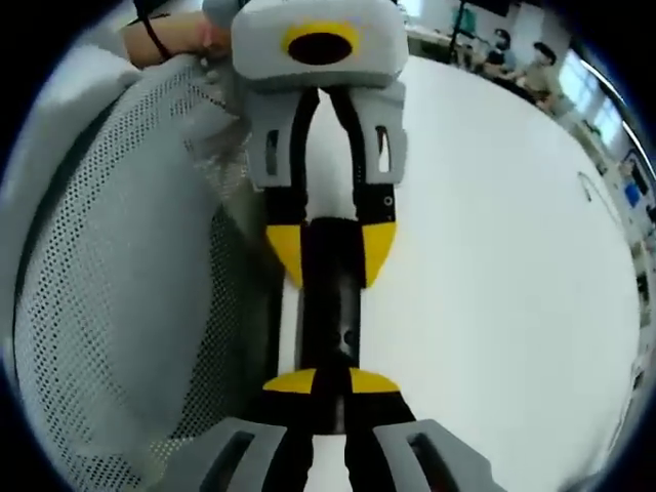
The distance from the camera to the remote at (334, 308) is 138 millimetres.
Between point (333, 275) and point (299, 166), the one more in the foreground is point (299, 166).
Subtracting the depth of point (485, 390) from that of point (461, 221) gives 53 millimetres.
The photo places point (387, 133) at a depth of 99 millimetres.
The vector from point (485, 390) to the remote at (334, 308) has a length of 146 millimetres.
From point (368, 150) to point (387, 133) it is 15 millimetres.
